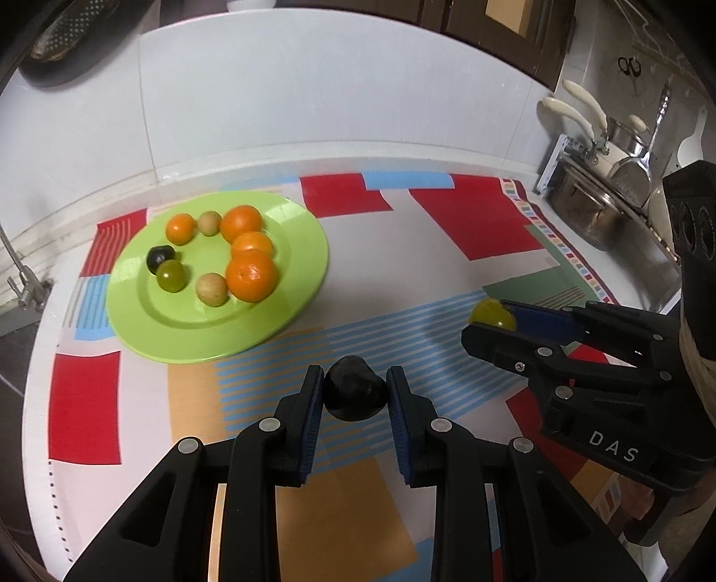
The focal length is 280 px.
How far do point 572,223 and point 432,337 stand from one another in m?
0.470

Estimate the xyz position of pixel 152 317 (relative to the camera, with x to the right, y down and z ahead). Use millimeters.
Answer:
(-164, 11, 179)

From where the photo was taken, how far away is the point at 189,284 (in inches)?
8.32

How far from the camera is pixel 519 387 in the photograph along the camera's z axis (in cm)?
19.2

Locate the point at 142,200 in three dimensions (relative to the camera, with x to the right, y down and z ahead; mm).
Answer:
(-267, -130, 252)

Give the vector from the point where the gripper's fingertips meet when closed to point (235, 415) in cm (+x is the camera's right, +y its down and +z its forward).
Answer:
(-7.7, 3.7, 2.5)

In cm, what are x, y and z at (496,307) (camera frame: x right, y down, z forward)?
(7.9, 0.2, 13.8)

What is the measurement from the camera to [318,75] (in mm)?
237

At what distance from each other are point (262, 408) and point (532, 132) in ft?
2.046

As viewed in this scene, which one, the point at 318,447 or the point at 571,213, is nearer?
the point at 318,447

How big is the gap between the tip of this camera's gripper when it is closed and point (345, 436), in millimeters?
56

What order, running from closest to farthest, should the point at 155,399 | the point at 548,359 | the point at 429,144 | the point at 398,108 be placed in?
1. the point at 548,359
2. the point at 155,399
3. the point at 398,108
4. the point at 429,144

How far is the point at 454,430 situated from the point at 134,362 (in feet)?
0.729

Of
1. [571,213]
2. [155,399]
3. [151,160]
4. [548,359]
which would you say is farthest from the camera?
[571,213]

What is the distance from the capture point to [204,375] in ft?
0.553

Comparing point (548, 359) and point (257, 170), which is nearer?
point (548, 359)

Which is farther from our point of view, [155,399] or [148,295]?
[148,295]

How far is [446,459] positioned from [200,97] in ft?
1.195

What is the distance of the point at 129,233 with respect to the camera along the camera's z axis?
0.235 m

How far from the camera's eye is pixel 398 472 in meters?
0.146

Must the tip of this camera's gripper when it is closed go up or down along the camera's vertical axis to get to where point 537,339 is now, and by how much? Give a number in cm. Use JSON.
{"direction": "up", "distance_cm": 1.8}

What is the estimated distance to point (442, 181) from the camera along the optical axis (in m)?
0.383

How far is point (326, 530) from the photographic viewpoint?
0.118m

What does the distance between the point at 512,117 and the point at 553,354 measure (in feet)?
1.574

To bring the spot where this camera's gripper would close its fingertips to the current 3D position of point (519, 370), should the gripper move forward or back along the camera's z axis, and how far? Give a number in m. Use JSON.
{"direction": "back", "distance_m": 0.026}

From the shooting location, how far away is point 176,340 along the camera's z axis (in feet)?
0.548

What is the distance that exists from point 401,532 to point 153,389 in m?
0.192
